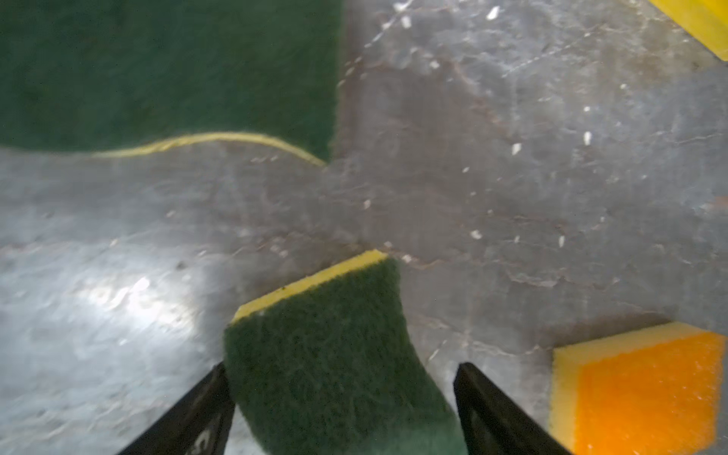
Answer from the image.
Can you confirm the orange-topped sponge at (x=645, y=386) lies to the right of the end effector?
yes
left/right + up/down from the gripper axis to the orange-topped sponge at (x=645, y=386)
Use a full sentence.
Aligning the claw with the orange-topped sponge at (x=645, y=386) in the gripper frame takes 16.7 centimetres right and 5.2 centimetres down.
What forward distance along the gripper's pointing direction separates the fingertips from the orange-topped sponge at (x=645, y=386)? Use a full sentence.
The along-axis distance from the fingertips to the orange-topped sponge at (x=645, y=386) works out to 3.1 centimetres.
